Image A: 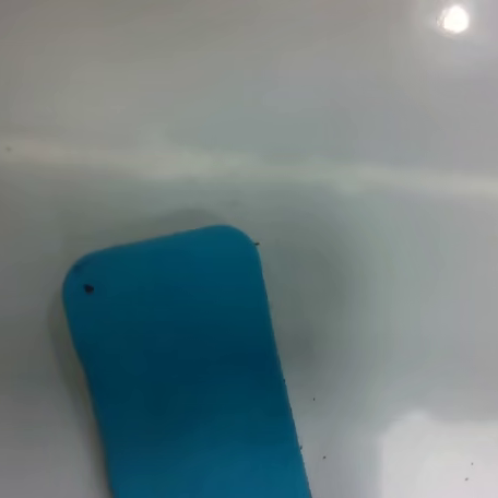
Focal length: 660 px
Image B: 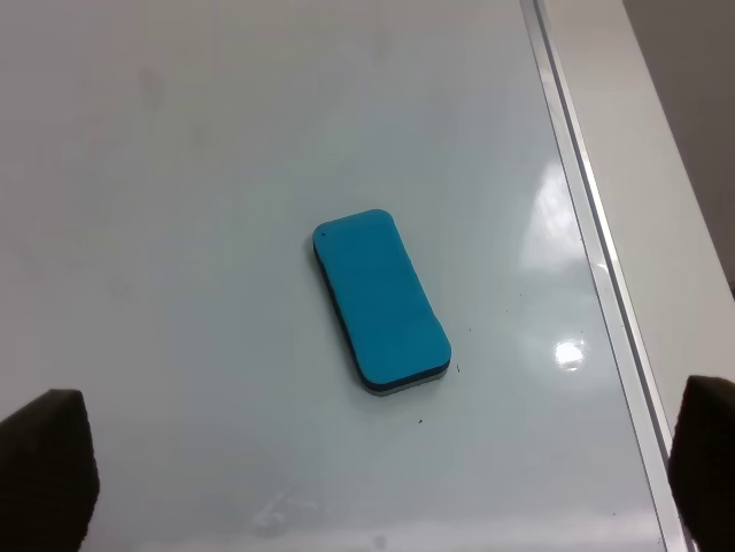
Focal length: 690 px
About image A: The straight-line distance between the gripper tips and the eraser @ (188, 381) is 0.06 metres.
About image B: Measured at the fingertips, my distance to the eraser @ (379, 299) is 0.27 metres.
